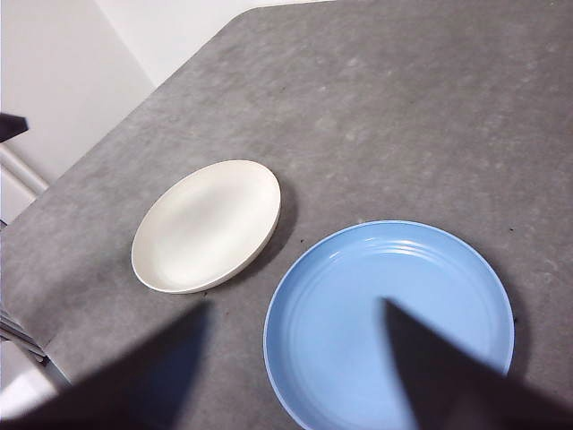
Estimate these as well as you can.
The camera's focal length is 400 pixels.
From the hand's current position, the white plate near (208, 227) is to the left.
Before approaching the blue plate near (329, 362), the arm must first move three centimetres right and seventeen centimetres down.
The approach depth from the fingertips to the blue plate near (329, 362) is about seventeen centimetres.
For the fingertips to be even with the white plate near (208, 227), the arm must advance thirty-seven centimetres.
